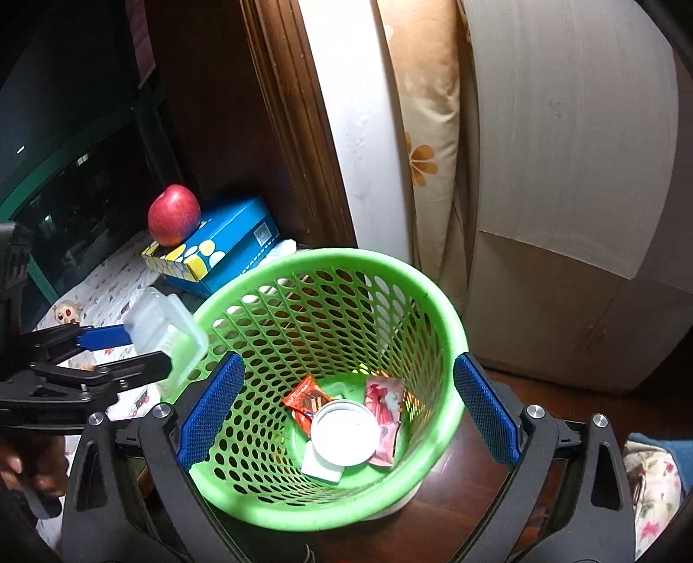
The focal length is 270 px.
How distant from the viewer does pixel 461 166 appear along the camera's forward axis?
22.46 inches

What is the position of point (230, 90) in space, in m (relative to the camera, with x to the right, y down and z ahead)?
(-0.156, -0.250, 0.261)

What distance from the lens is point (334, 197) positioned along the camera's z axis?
0.381 meters

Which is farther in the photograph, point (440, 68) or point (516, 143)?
point (440, 68)

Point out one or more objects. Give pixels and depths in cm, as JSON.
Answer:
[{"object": "pink wrapper", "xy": [386, 412], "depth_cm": 33.1}, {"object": "white round lid", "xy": [345, 432], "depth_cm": 32.2}, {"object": "orange wrapper", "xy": [306, 401], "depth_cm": 34.9}]

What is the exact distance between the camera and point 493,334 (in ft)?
2.061

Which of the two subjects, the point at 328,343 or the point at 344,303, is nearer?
the point at 344,303

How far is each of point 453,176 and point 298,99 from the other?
15.36 inches

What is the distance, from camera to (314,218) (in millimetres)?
375

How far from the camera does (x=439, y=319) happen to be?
0.661ft

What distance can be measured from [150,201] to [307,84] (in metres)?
0.803

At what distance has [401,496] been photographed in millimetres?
110

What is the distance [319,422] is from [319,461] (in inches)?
2.46

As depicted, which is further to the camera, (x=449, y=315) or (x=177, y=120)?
(x=177, y=120)

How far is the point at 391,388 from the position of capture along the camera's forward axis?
33.8cm

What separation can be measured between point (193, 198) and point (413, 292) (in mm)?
326

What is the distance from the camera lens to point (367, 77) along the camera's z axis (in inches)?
16.04

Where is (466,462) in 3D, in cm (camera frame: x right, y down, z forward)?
(32.2, 50.1, 55.3)
